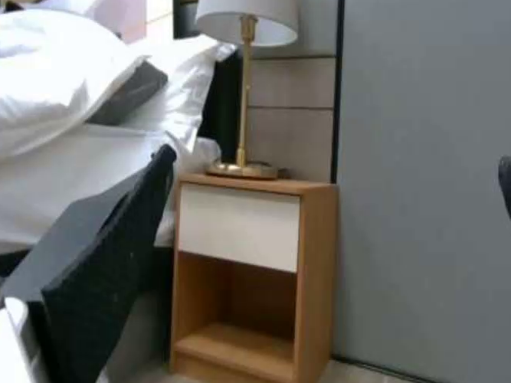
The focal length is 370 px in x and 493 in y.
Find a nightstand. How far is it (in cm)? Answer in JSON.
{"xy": [256, 240], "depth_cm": 95.4}
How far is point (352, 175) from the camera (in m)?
1.194
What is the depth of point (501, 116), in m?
1.033
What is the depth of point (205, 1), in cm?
102.0
